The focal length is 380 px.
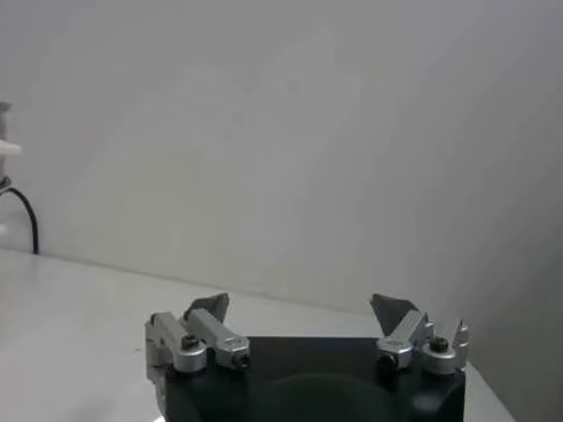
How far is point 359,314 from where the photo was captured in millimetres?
530

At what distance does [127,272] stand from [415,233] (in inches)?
16.69

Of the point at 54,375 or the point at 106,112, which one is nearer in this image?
the point at 54,375

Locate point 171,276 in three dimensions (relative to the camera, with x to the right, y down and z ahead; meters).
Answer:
(-0.165, 0.099, 0.563)

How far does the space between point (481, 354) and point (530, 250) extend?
0.16 meters

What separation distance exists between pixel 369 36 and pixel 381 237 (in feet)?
0.86

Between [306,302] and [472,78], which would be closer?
[472,78]

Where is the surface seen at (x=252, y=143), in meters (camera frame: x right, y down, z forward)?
(-0.039, -0.092, 0.518)

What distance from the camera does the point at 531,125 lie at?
18.18 inches

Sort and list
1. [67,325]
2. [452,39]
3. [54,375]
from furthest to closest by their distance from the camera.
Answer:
[452,39] → [67,325] → [54,375]

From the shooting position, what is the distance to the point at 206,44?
51.3cm

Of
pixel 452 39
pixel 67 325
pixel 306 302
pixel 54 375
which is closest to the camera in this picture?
pixel 54 375

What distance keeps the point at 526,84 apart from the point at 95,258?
64.0 centimetres

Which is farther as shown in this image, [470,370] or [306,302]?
[306,302]

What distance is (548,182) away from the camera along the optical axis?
0.47 m

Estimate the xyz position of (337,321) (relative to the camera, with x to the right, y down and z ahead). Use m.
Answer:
(0.076, 0.150, 0.507)

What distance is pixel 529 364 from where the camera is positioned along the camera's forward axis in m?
0.51

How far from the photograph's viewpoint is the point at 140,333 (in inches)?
16.34

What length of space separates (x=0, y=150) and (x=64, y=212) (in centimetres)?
34.6

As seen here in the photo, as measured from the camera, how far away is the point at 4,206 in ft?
1.92

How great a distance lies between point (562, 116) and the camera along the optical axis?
45.5cm

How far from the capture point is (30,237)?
58.4 centimetres

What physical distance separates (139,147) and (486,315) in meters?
0.54
